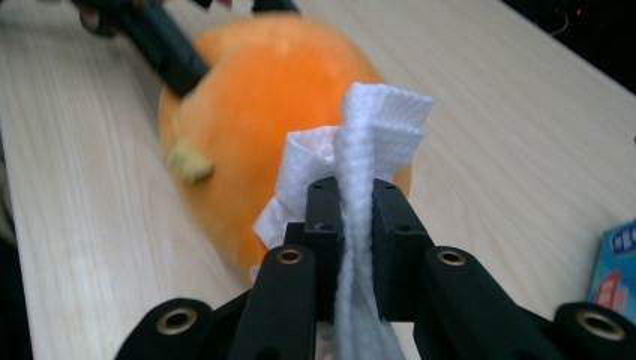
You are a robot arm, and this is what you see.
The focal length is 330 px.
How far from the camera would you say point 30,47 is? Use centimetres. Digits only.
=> 24.1
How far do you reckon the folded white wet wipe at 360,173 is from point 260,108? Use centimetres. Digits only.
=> 5.9
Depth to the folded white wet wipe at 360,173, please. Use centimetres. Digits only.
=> 9.0
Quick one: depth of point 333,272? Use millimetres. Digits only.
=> 74
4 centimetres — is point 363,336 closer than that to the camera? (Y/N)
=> N
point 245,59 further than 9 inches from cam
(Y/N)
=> N
